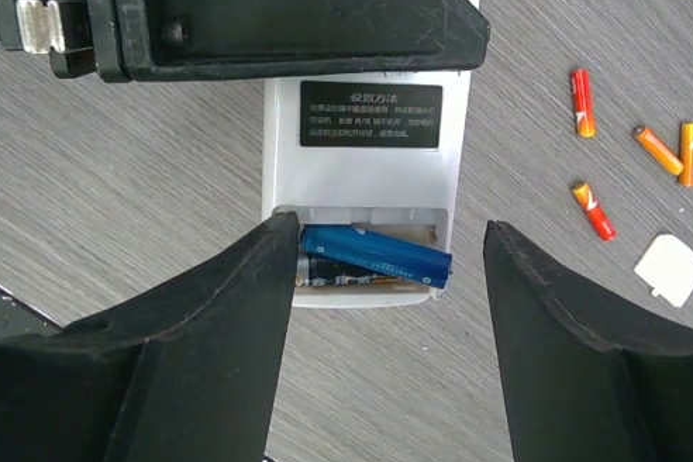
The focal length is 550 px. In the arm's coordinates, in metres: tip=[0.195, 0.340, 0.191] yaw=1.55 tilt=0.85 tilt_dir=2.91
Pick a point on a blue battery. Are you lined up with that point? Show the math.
Blue battery: pixel (379, 254)
Spot straight below the gripper: (388, 228)
Offset right in the picture ≈ -0.003 m
Offset up in the picture ≈ -0.006 m
Picture right, in the arm's axes = (cos(yaw), sin(yaw)) = (cos(1.55), sin(1.55)) = (0.021, 1.000)
Picture up, in the arm's axes = (-sin(yaw), cos(yaw)) = (-1.000, 0.021)
Move = offset right · picture right + offset up · picture up = -0.003 · (0.021, 1.000) + (-0.006) · (-1.000, 0.021) = (0.006, -0.003) m
Target = tip + move = (0.195, 0.340) + (0.006, -0.003) = (0.201, 0.337) m
Distance to move = √(0.006² + (-0.003)²) = 0.007 m
Lined up (within 0.02 m)? 0.007 < 0.02, so yes
